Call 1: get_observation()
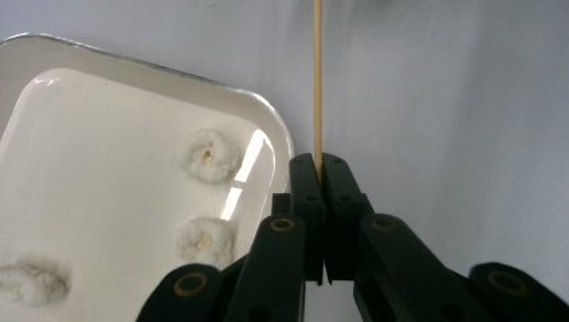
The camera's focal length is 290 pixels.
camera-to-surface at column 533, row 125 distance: 12.6 cm
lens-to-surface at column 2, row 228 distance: 13.7 cm
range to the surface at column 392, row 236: 6.4 cm
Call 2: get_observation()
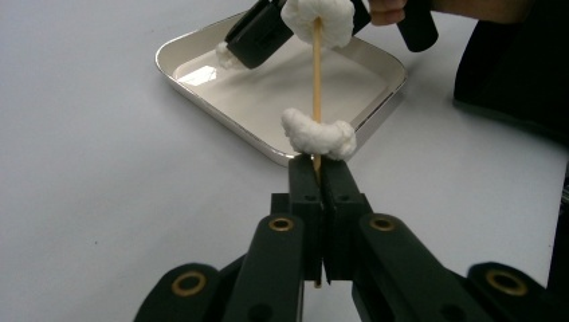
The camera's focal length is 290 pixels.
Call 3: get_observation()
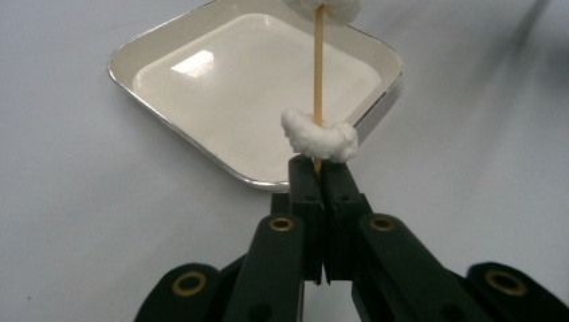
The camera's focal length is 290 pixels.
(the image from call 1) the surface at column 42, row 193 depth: 13.7 cm
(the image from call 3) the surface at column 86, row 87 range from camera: 18.7 cm
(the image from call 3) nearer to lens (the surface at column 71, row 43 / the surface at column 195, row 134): the surface at column 195, row 134
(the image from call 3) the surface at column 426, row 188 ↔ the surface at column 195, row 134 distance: 13.5 cm
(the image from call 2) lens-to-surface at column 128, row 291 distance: 12.5 cm
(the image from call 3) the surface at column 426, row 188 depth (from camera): 16.3 cm
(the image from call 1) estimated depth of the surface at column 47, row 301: 12.5 cm
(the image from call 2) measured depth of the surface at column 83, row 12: 26.1 cm
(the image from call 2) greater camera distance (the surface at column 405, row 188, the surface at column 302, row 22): the surface at column 405, row 188
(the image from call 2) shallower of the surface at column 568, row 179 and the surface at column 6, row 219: the surface at column 6, row 219
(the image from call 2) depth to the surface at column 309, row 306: 13.1 cm
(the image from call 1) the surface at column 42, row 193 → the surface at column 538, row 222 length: 22.3 cm
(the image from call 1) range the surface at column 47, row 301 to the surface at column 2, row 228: 4.4 cm
